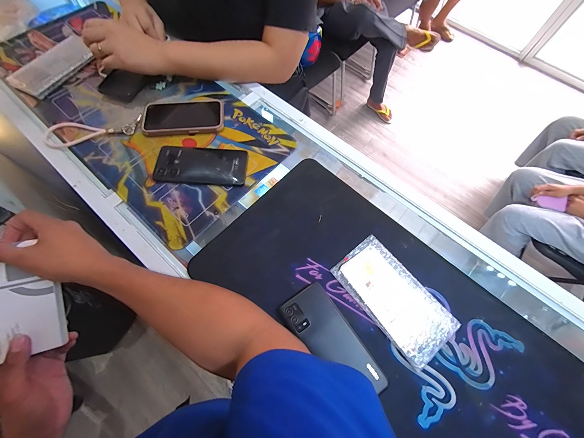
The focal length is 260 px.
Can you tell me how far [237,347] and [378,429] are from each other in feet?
0.497

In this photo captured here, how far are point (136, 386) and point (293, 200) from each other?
1381mm

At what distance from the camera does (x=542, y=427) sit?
0.322 meters

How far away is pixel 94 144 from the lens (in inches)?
18.78

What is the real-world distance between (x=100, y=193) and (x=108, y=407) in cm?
132.4

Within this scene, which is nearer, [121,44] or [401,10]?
[121,44]

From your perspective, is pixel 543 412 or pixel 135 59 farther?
pixel 135 59

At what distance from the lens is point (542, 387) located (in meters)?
0.342

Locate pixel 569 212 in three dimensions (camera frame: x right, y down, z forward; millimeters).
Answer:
(1178, -28, 1084)

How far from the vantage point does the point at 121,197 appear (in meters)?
0.438

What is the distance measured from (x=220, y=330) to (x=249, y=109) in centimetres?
42.3

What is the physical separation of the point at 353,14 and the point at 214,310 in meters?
1.689

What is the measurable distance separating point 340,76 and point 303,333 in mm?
1760

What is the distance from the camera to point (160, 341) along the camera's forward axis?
1.315m

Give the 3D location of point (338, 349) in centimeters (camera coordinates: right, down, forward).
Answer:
(6.2, 17.6, 34.5)

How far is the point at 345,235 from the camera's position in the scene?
1.379ft

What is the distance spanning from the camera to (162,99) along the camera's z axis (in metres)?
0.528

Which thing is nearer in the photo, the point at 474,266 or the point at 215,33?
the point at 215,33

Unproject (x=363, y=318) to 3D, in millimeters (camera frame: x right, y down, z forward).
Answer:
(103, 144, 370)

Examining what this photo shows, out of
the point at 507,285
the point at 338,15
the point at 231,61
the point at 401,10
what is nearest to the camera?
the point at 231,61

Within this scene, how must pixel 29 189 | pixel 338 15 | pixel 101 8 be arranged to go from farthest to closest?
pixel 338 15 → pixel 29 189 → pixel 101 8

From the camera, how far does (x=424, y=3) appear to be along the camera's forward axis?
2.005 meters

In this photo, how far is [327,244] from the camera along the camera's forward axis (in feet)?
1.359
